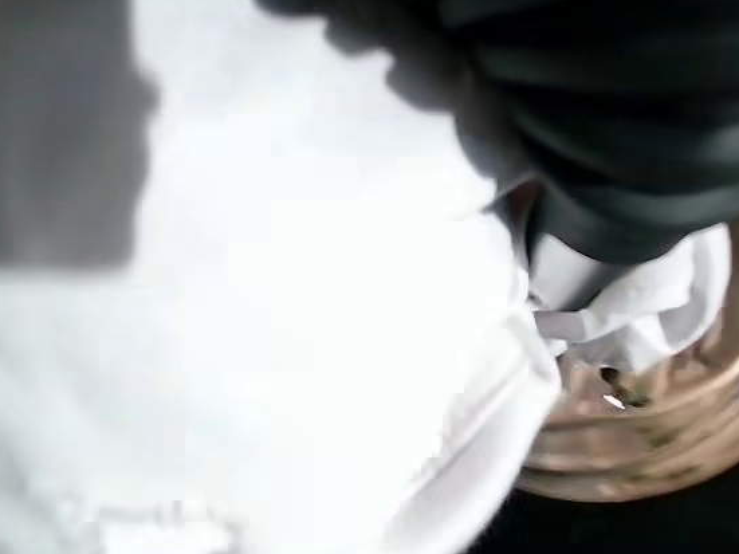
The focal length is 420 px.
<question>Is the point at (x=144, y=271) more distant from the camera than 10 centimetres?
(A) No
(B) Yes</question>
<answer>(A) No</answer>
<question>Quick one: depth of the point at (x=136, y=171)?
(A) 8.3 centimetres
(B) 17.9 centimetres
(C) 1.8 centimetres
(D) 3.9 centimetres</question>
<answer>(A) 8.3 centimetres</answer>
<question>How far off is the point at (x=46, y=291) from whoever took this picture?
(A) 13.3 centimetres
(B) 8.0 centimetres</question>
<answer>(B) 8.0 centimetres</answer>
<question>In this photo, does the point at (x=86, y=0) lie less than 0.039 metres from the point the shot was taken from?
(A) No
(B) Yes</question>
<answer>(A) No</answer>
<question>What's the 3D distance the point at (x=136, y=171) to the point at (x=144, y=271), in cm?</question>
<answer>2.0 centimetres</answer>
